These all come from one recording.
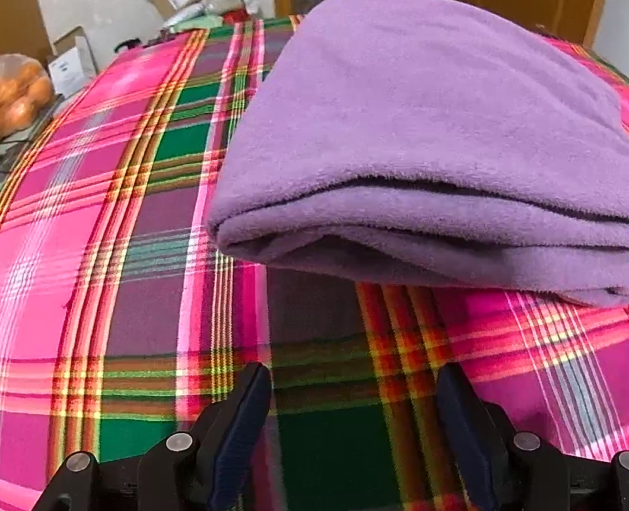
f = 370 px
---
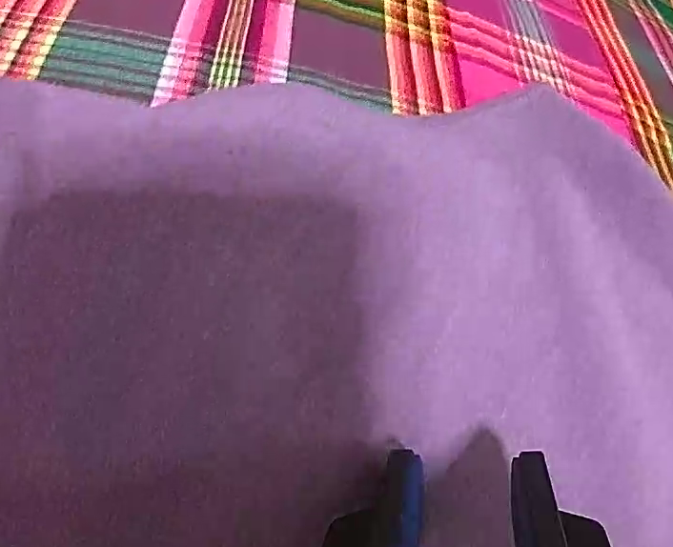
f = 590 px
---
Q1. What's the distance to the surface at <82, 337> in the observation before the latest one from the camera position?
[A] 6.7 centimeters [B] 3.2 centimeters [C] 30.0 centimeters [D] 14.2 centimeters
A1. D

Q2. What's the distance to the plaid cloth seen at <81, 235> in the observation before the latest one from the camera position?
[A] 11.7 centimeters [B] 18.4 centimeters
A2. B

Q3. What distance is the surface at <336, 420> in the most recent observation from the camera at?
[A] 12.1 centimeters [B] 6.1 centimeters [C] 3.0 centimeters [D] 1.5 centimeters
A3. A

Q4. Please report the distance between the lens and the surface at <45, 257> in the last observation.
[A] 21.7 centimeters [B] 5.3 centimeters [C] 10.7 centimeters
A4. C

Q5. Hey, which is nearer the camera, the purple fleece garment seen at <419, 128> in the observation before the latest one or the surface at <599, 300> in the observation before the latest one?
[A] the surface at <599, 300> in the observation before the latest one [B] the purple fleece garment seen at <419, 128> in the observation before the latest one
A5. B

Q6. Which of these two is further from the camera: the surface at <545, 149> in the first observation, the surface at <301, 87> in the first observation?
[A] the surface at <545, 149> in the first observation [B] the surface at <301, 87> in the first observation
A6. B

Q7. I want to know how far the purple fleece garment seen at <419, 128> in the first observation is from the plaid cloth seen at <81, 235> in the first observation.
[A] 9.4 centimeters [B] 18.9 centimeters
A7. B

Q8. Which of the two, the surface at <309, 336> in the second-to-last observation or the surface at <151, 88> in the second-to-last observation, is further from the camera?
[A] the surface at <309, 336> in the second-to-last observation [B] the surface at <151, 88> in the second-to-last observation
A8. B

